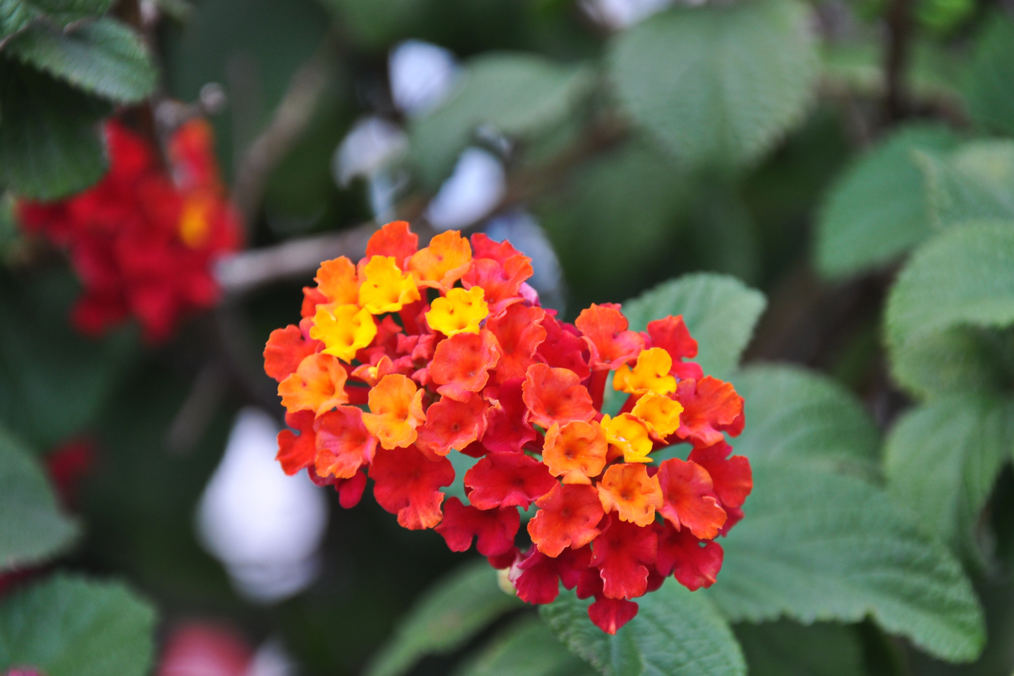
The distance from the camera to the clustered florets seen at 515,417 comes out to 16.4cm.
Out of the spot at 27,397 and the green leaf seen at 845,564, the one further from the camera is the spot at 27,397.
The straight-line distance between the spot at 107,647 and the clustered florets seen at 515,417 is 7.8cm.
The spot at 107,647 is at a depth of 20.6cm.
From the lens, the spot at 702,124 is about 26.7cm away.
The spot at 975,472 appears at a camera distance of 21.1cm.
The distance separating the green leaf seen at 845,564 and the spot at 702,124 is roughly 9.7cm.
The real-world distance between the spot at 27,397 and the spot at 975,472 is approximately 15.7cm.
